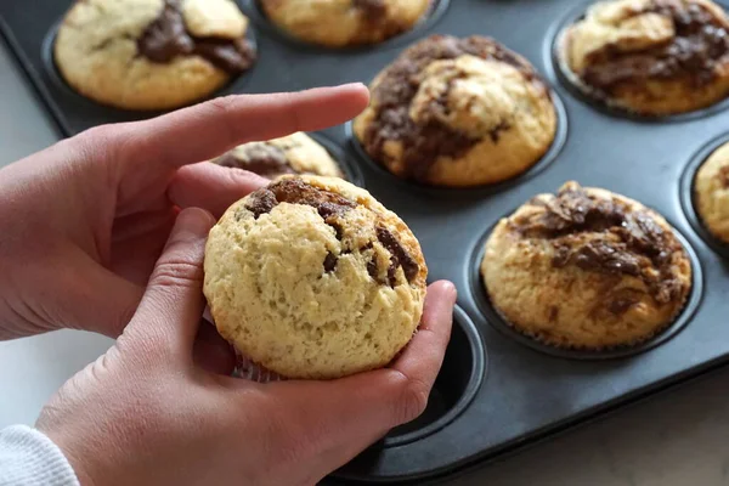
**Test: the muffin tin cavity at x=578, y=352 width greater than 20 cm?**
no

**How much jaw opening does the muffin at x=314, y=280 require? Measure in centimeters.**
6.5 cm

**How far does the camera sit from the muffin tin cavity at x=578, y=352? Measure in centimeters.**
43.3 cm

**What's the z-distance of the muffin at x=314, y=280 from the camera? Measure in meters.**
0.348 m

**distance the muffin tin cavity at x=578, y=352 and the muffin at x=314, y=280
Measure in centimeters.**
12.8 cm

